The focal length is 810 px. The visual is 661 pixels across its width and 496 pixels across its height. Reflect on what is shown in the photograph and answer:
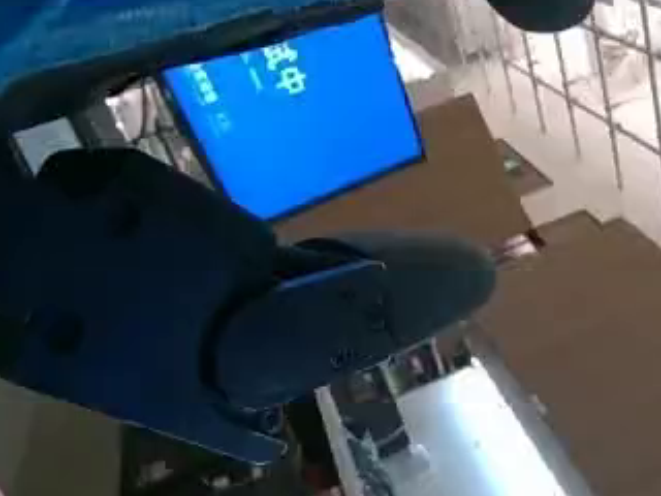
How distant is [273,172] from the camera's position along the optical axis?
1500 millimetres

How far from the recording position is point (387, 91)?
146.0cm

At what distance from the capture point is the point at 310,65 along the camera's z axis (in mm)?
1403

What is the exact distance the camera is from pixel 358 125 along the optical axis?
58.43 inches

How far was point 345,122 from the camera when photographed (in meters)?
1.477
